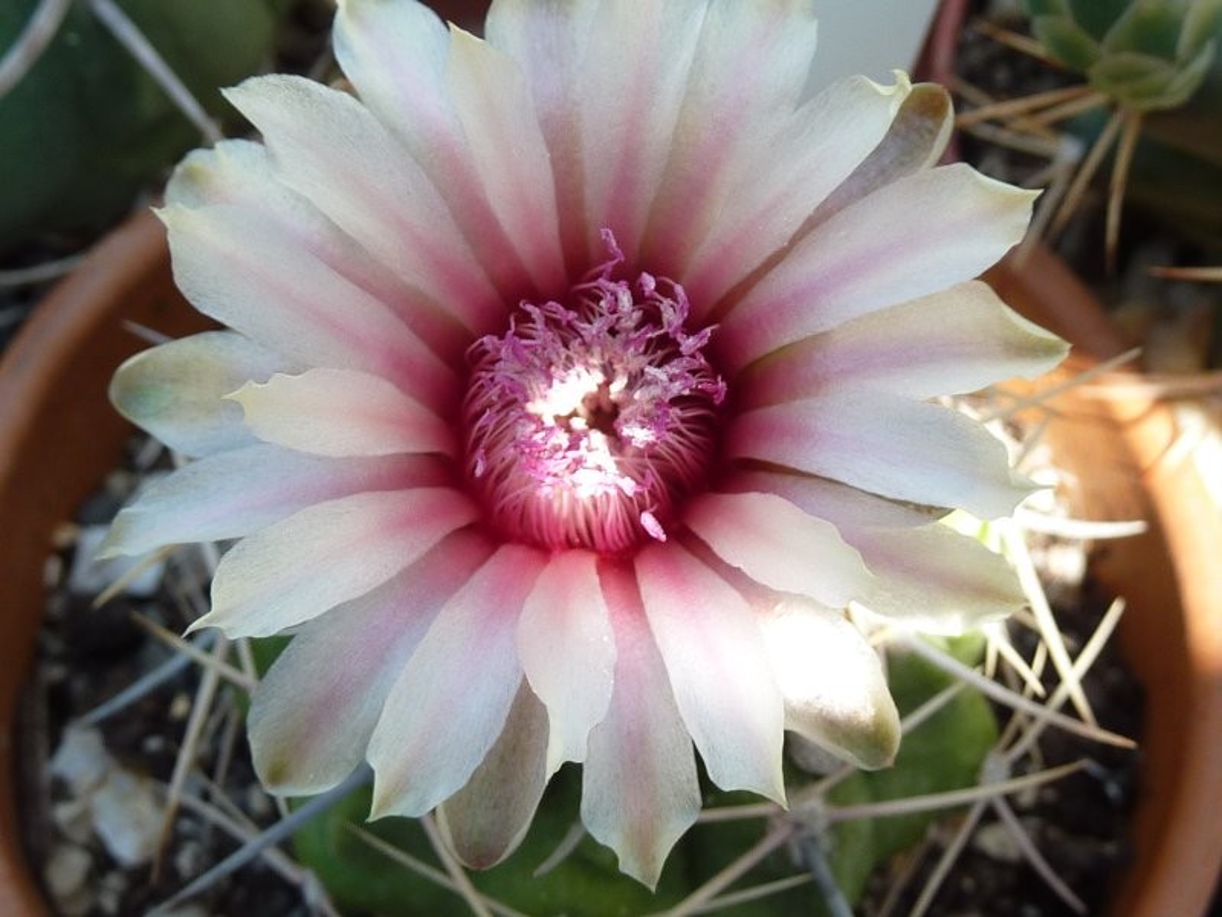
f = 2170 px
In this image, the depth of the pink-streaked petal at <254, 492> is roughly 13 cm.
The small white pebble at <129, 816> sits 18 cm from the camera.
